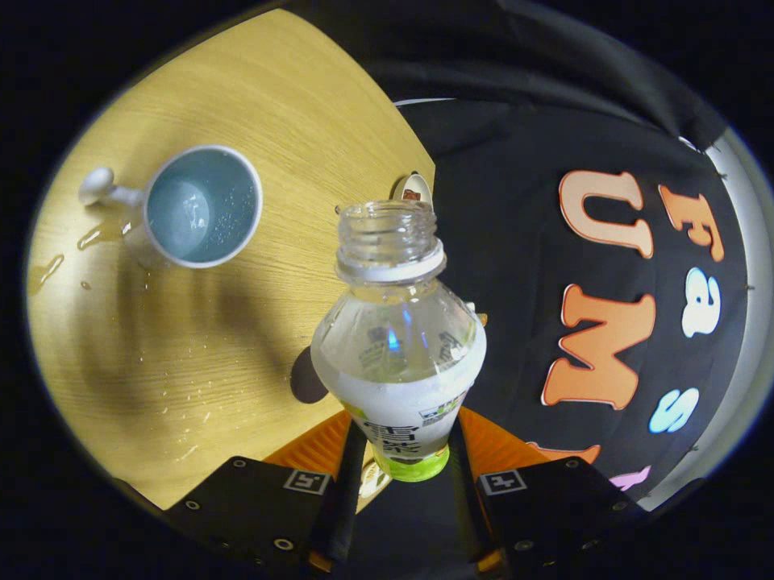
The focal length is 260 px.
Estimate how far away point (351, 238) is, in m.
0.069
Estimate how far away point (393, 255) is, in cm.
6.8
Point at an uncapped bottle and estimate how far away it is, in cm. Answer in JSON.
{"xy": [400, 354], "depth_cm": 7.4}
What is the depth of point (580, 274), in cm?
57.7
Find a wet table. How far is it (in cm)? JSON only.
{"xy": [226, 354], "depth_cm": 19.8}
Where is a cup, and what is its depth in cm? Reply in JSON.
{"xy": [203, 206], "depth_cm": 14.9}
